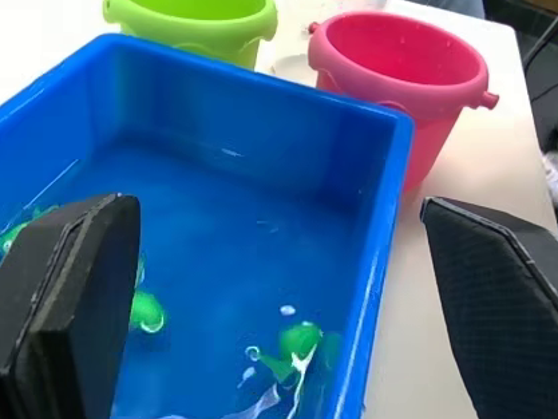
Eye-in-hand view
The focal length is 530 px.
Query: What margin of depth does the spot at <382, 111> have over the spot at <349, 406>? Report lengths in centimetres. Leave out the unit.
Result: 14.7
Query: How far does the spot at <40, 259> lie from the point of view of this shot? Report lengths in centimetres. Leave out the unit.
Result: 6.3
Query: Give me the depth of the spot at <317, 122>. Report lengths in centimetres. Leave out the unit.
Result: 28.6
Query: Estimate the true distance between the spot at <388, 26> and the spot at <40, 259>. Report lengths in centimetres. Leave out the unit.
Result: 33.6
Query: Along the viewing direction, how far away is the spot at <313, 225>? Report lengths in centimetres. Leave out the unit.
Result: 29.4
